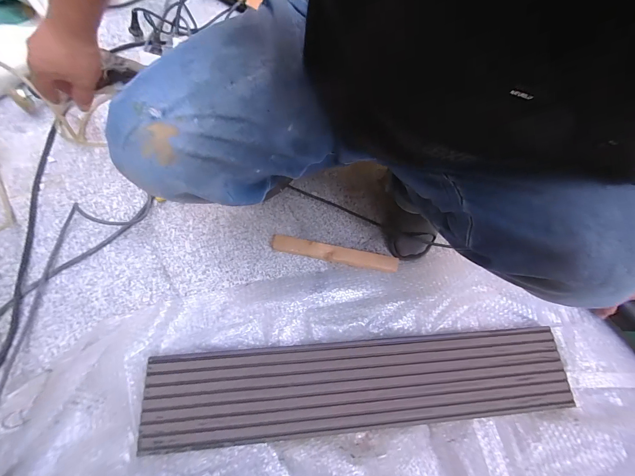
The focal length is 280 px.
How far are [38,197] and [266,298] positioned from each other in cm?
56.3

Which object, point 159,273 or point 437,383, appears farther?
point 159,273

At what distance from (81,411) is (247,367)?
0.971 ft

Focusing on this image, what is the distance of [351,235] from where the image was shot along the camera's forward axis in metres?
0.655

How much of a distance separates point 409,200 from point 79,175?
75.7 cm

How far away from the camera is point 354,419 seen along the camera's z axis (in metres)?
0.496

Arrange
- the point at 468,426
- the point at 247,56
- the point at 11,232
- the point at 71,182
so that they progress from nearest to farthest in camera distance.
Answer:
the point at 247,56, the point at 468,426, the point at 11,232, the point at 71,182

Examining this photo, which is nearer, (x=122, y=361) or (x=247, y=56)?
(x=247, y=56)

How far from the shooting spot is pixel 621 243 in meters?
0.243

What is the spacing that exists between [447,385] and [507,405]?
0.119m

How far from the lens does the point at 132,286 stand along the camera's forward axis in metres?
0.573

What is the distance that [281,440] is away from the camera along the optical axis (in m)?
0.478

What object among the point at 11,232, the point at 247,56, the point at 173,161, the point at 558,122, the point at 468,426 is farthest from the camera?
the point at 11,232

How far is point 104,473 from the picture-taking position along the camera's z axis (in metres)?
0.461

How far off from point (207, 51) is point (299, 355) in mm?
487

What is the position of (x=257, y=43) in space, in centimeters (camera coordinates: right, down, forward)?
(-6.6, -21.3, 30.4)

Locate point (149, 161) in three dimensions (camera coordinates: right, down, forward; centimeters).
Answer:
(-15.7, -7.2, 25.9)

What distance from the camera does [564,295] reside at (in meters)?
0.282

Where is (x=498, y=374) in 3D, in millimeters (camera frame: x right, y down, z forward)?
(355, 270, 548)

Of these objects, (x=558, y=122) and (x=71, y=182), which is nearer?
(x=558, y=122)

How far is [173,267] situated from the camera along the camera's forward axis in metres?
0.592

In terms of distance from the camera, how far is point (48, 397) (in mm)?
454

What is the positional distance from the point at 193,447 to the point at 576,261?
0.589 m
